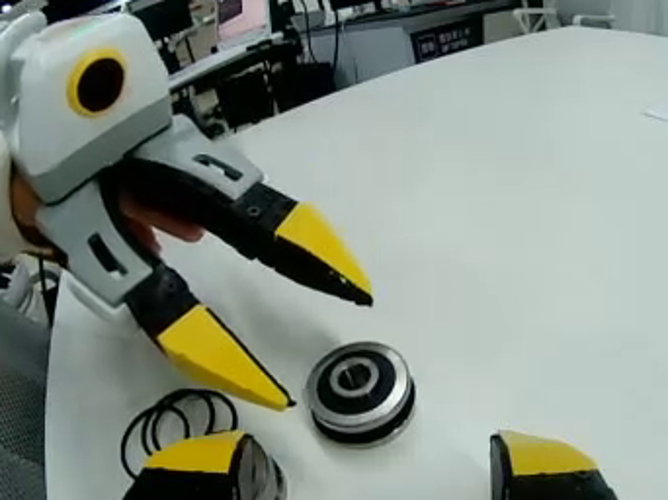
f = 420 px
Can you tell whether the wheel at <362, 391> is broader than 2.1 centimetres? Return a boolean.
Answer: true
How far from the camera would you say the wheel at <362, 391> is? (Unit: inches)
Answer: 5.7 inches
